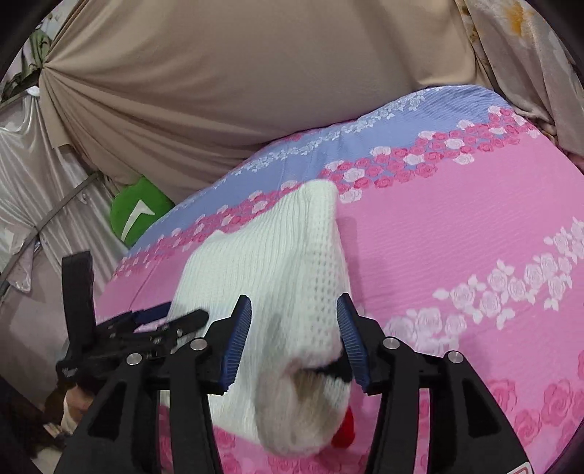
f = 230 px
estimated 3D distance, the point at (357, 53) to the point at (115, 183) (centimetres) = 106.8
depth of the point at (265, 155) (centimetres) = 56.1
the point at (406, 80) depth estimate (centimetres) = 38.8
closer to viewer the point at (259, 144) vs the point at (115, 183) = point at (259, 144)
